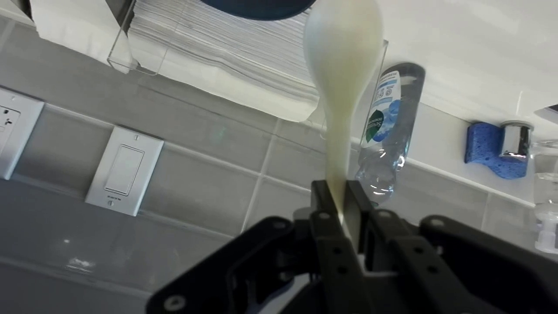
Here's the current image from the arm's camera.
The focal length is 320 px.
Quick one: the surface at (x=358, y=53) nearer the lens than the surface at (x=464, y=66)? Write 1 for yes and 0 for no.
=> 1
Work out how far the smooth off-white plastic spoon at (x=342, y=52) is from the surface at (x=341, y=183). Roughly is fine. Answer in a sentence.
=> I get 7cm.
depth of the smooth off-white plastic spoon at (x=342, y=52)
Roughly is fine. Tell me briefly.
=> Roughly 16cm from the viewpoint.
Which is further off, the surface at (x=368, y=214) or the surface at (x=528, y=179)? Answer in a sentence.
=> I'd go with the surface at (x=528, y=179).
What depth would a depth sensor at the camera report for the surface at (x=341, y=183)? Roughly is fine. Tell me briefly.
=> Maybe 16cm.
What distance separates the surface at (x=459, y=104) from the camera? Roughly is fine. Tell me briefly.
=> Roughly 53cm.
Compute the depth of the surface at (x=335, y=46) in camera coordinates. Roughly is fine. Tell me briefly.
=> Maybe 16cm.
